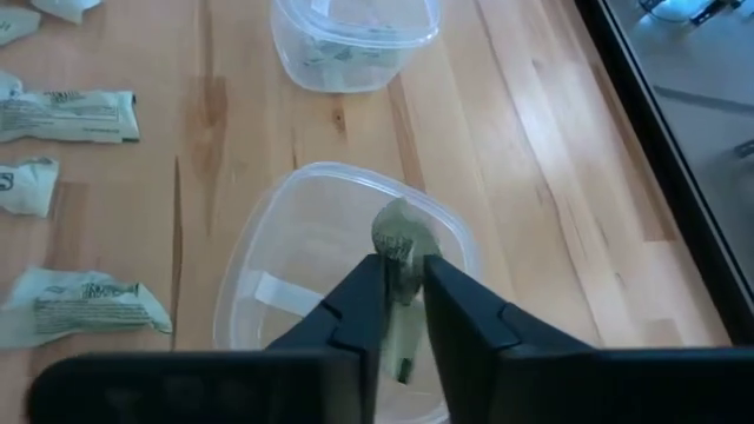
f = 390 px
Give the horizontal offset in the image from the fingertips to the green-and-white packet at (x=61, y=304).
Options: left by 12 cm | right by 12 cm
left by 12 cm
In the picture from the camera on the wrist, what's the up/down difference between the green-and-white packet at (x=61, y=304) and the gripper's direction line?
Options: up by 2 cm | down by 2 cm
down by 2 cm
